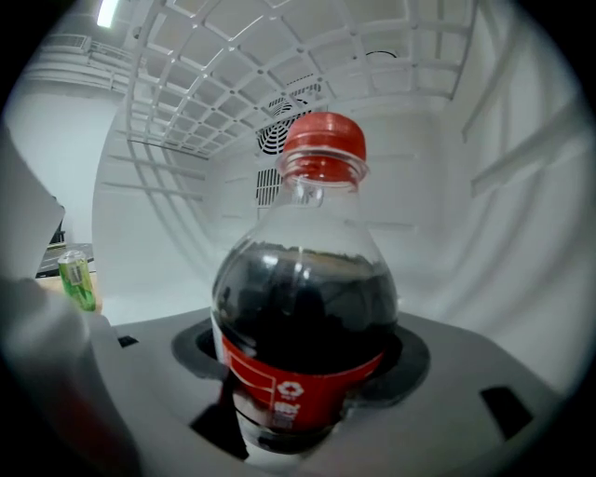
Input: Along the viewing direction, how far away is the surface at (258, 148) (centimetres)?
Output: Around 17.2 cm
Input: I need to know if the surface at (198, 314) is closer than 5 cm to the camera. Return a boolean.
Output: False
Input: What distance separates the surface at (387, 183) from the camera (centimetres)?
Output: Around 10.6 cm
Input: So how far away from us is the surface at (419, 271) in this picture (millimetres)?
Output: Around 96 mm
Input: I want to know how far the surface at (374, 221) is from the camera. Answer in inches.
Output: Around 4.5 in
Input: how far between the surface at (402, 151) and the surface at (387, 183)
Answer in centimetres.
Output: Around 3.3 cm
